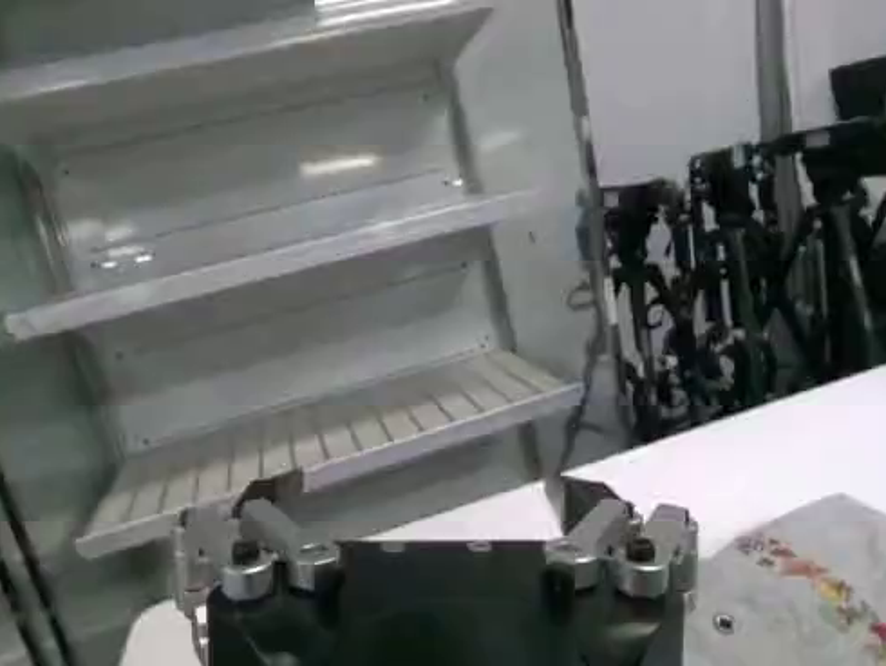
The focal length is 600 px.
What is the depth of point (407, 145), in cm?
136.4
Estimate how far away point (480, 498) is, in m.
1.449
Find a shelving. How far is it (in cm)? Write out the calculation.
Pixel: (348, 435)
Edge pixels: (96, 510), (546, 374)
Size in pixels = √((546 - 96)² + (510 - 374)²) = 470 px
True size ≈ 88.0 cm
Distance = focal length × true size / size in pixels = 600 × 88.0 / 470 = 112.3 cm
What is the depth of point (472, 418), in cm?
106.5
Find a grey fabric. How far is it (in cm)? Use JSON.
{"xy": [839, 585], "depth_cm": 40.0}
